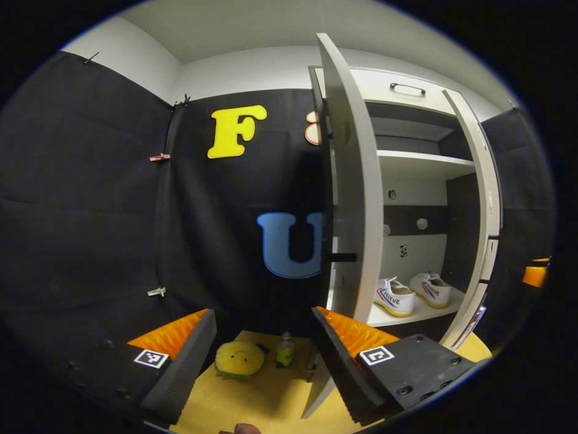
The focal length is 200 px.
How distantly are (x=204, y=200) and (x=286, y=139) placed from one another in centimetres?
49.6

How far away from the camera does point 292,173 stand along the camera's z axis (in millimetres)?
847

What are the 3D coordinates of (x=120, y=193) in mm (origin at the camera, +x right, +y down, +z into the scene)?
(-654, -111, 559)

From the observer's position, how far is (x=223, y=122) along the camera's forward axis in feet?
2.816

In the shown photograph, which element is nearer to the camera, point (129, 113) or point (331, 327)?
point (331, 327)

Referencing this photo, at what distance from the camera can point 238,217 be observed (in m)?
0.845

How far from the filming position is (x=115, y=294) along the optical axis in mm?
464

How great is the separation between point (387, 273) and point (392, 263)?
44 mm

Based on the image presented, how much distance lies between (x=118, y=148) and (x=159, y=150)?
274 millimetres

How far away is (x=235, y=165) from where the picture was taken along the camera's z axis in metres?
0.850

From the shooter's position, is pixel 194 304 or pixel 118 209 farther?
pixel 194 304

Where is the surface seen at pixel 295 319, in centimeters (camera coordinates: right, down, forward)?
(4.8, 56.3, 83.5)

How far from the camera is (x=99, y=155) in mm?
432

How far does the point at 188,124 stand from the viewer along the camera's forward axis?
0.857 meters

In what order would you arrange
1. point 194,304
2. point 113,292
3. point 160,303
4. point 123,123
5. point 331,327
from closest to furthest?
point 331,327 < point 113,292 < point 123,123 < point 160,303 < point 194,304

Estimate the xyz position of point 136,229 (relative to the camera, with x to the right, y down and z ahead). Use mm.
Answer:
(-631, 60, 640)

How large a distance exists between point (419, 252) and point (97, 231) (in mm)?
1178

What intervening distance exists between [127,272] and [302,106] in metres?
1.173

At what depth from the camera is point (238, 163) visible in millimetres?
851

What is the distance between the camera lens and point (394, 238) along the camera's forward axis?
63.5 centimetres

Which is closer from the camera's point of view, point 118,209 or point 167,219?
point 118,209

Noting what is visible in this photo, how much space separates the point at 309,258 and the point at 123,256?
0.784 metres

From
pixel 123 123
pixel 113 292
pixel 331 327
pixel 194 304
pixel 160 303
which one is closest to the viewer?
pixel 331 327
